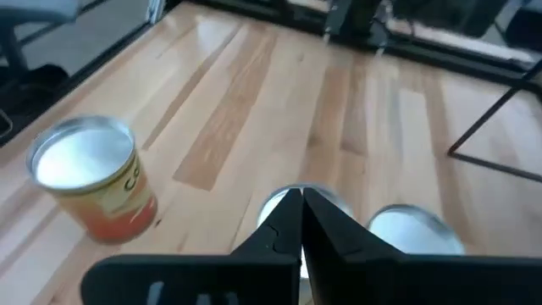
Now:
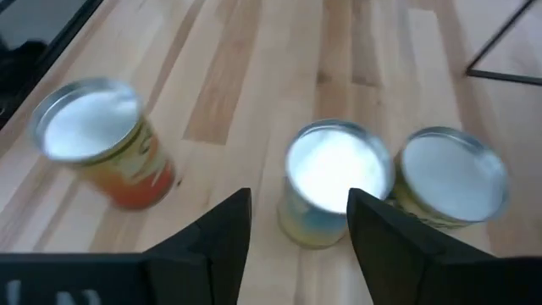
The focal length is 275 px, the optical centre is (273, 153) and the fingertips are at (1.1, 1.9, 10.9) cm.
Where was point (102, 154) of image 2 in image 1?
[88, 187]
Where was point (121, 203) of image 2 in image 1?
[96, 236]
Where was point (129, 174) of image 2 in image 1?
[110, 209]
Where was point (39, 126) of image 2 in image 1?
[36, 153]
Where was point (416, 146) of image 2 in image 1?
[384, 220]
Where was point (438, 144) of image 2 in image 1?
[404, 221]
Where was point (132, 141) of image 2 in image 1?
[119, 177]
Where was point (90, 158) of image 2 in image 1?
[76, 188]
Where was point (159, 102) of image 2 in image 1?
[155, 144]
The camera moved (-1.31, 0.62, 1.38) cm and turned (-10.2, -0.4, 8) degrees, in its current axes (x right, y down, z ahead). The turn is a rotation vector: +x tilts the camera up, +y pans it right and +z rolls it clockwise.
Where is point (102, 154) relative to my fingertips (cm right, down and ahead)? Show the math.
In image 1: (88, 187)
Lens distortion: small
Without the rotation = (88, 187) rotated by (10.2, 0.4, -8) degrees = (96, 163)
Parallax in y = 163 − 154 = 9 px, too small to triangulate
Estimated depth ≈ 17.5 cm
Right of the camera = (x − centre x) × depth / focal length = (102 − 273) × 17.5 / 275 = -10.9 cm
Down from the camera = (y − centre y) × depth / focal length = (154 − 153) × 17.5 / 275 = 0.1 cm
Offset = (right, down, depth) − fingertips = (-10.9, 0.1, 17.5) − (1.1, 1.9, 10.9) = (-12.0, -1.8, 6.6) cm
If I closed now, would that point be between the fingertips? no
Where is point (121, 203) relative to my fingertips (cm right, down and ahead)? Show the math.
In image 1: (96, 236)
Lens distortion: small
Without the rotation = (96, 236) rotated by (10.2, 0.4, -8) degrees = (116, 207)
Parallax in x = 116 − 121 = -5 px, too small to triangulate
Estimated depth ≈ 23.8 cm
Right of the camera ≈ -13.3 cm
Down from the camera ≈ 4.4 cm
Offset = (right, down, depth) − fingertips = (-13.3, 4.4, 23.8) − (1.1, 1.9, 10.9) = (-14.4, 2.5, 12.9) cm
If I closed now, would that point be between the fingertips? no
